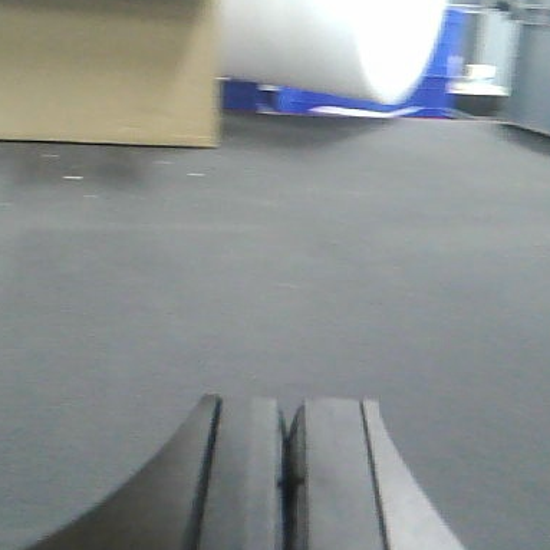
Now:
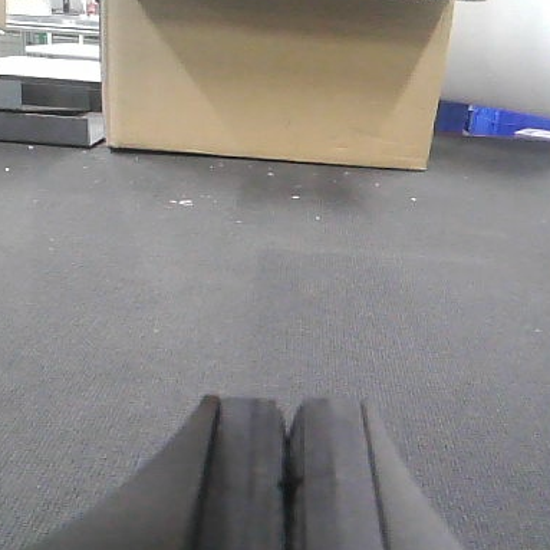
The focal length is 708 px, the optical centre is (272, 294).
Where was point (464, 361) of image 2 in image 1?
[210, 318]
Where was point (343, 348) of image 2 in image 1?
[94, 317]
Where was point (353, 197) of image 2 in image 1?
[135, 175]
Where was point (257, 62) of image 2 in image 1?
[28, 42]
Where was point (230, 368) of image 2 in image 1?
out of view
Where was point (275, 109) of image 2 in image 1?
[52, 91]
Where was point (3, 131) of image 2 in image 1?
out of view
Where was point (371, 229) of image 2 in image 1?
[147, 204]
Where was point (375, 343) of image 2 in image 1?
[127, 310]
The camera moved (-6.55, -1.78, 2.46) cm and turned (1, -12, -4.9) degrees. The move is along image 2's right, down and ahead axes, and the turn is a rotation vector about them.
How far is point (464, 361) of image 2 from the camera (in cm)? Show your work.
Same point in image 1: (210, 318)
Lens distortion: small
Without the rotation = (210, 318) rotated by (-1, 12, 4.9) degrees = (356, 331)
Parallax in x = 356 − 464 = -108 px
Pixels from centre = 356 − 272 = 84 px
Depth = (focal length × move right − pixels from centre × move ahead) / parallax = (708 × (-6.55) − 84 × 2.46) / (-108) = (-4637.4 − 206.64) / (-108) = -4844.04 / (-108) = 44.9 cm
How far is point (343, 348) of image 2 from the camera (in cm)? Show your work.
Same point in image 1: (94, 317)
Lens distortion: small
Without the rotation = (94, 317) rotated by (-1, 12, 4.9) degrees = (244, 320)
Parallax in x = 244 − 343 = -99 px
Pixels from centre = 244 − 272 = -28 px
Depth = (focal length × move right − pixels from centre × move ahead) / parallax = (708 × (-6.55) − (-28) × 2.46) / (-99) = (-4637.4 − (-68.88)) / (-99) = -4568.52 / (-99) = 46.1 cm
